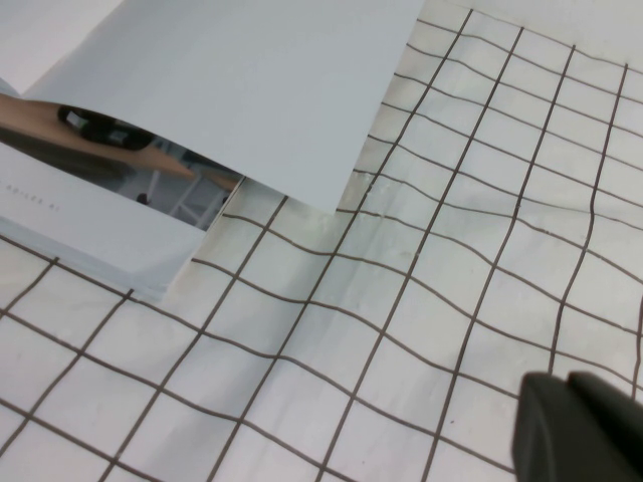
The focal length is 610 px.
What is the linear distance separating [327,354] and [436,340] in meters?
0.066

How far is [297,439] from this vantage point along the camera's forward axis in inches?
12.09

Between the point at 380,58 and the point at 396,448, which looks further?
the point at 380,58

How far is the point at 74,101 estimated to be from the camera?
395 mm

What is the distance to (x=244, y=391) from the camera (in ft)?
1.041

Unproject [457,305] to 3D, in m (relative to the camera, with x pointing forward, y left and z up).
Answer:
(0.367, -0.083, -0.031)

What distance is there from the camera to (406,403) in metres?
0.327

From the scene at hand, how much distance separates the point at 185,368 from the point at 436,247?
0.173 metres

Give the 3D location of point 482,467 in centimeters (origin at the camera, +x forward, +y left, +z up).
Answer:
(31.4, -8.3, -10.9)

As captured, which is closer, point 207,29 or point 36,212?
point 36,212

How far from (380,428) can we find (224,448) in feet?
0.263

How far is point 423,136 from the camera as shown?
454mm

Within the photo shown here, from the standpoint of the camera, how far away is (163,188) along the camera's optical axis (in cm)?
38.2

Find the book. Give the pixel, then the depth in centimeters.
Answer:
(251, 90), 42.4 centimeters

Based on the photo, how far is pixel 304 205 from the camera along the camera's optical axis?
1.304 ft

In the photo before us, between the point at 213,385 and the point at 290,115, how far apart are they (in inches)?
7.66

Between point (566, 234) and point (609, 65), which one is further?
point (609, 65)

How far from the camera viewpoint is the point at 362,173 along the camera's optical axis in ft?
1.385
